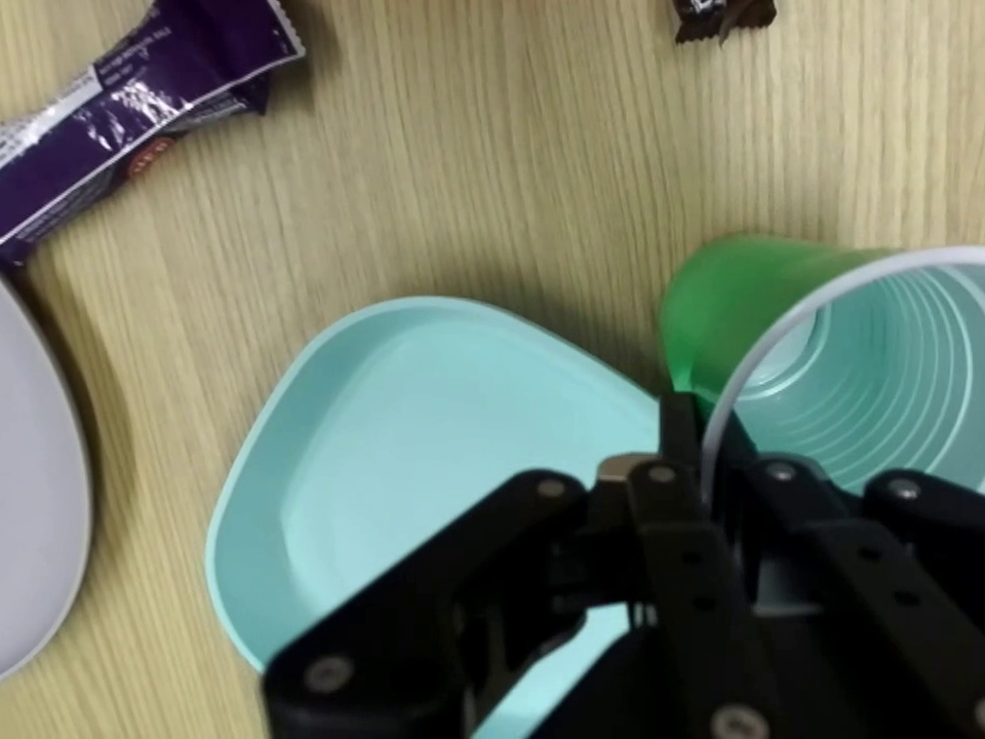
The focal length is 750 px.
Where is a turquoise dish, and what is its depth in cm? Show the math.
Position in the image: (434, 398)
Opposite edges: (207, 547), (570, 344)
Apparent size = sqrt((570 - 207)^2 + (547 - 344)^2) = 416 px
Physical size ≈ 15.7 cm
Depth = focal length * physical size / apparent size = 750 * 15.7 / 416 = 28.3 cm
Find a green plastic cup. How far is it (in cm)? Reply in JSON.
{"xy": [940, 362], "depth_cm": 19.2}
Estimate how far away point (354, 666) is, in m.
0.087
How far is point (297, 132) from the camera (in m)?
0.261
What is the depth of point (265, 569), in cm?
30.0
